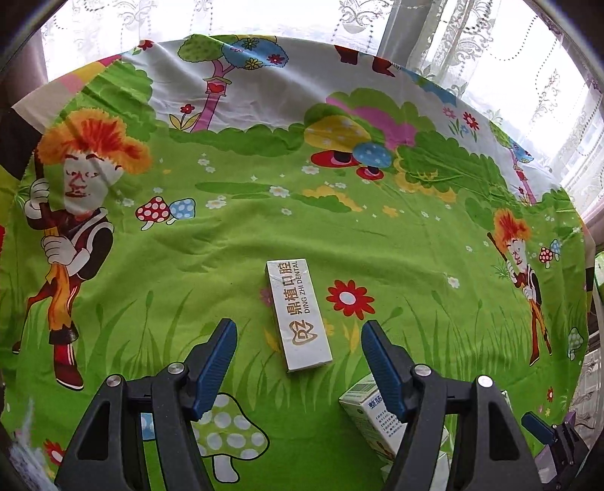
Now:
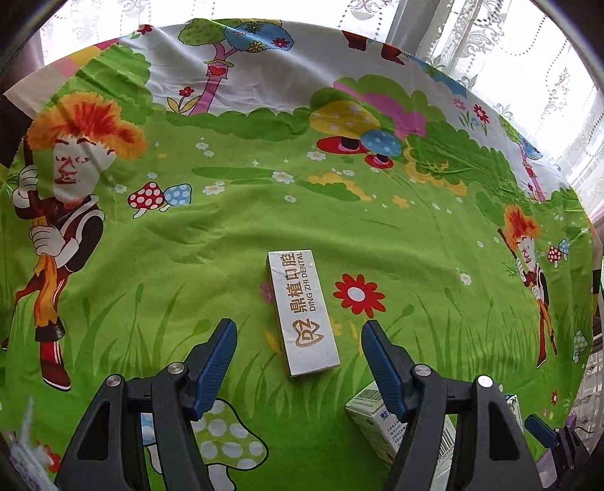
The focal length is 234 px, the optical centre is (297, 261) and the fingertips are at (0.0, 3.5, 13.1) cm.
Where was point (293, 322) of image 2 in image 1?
[289, 323]
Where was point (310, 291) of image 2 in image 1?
[304, 295]
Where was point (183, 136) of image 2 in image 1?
[185, 153]
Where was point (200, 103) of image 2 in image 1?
[201, 120]
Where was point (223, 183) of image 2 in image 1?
[224, 197]
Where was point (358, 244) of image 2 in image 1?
[350, 252]
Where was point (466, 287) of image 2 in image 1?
[453, 290]
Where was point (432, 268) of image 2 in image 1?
[421, 273]
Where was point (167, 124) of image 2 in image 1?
[169, 141]
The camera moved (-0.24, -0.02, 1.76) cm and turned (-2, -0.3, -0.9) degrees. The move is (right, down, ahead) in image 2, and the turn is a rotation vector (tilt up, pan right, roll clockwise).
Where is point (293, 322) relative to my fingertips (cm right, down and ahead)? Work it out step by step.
Same point in image 1: (289, 323)
Lens distortion: small
Corrected for the turn = (289, 323) rotated by (2, 0.3, 0.9) degrees = (289, 314)
Shift in y = 314 − 322 = -8 px, too small to triangulate
Depth ≈ 13.1 cm
Right of the camera = (x − centre x) × depth ÷ focal length = (293 − 297) × 13.1 ÷ 234 = -0.2 cm
Down from the camera = (y − centre y) × depth ÷ focal length = (322 − 261) × 13.1 ÷ 234 = 3.4 cm
From the fingertips = (right, down, depth) − fingertips = (-0.2, 3.4, 13.1) − (0.0, 3.5, 13.1) = (-0.2, -0.1, 0.0) cm
Is that point where the fingertips would close? yes
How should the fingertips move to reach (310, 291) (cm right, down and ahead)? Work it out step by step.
Same point in image 1: (304, 295)
Lens distortion: small
Corrected for the turn = (304, 295) rotated by (2, 0.3, 0.9) degrees = (305, 287)
Shift in x = 305 − 310 = -5 px, too small to triangulate
Depth ≈ 14.2 cm
Right of the camera = (x − centre x) × depth ÷ focal length = (310 − 297) × 14.2 ÷ 234 = 0.8 cm
Down from the camera = (y − centre y) × depth ÷ focal length = (291 − 261) × 14.2 ÷ 234 = 1.8 cm
From the fingertips = (right, down, depth) − fingertips = (0.8, 1.8, 14.2) − (0.0, 3.5, 13.1) = (0.8, -1.7, 1.1) cm
Is that point where the fingertips would close? no
